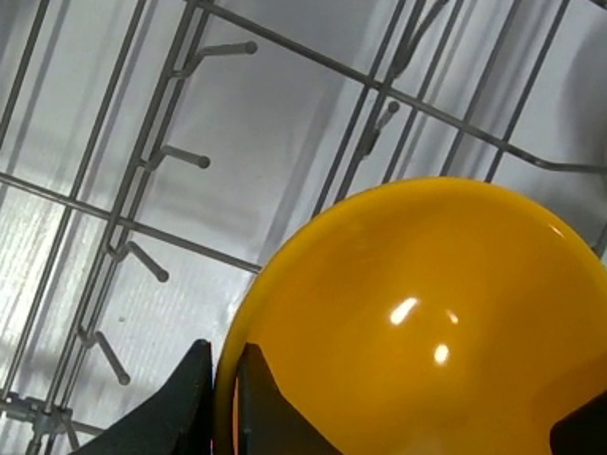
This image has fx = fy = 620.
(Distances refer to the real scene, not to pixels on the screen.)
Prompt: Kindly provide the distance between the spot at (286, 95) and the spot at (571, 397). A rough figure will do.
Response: Roughly 22 cm.

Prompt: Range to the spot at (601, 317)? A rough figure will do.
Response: Roughly 17 cm.

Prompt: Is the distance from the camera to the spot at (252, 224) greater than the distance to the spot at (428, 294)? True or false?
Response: True.

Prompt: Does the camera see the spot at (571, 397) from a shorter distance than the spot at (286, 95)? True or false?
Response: True.

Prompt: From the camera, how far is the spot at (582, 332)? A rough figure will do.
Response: Roughly 17 cm.

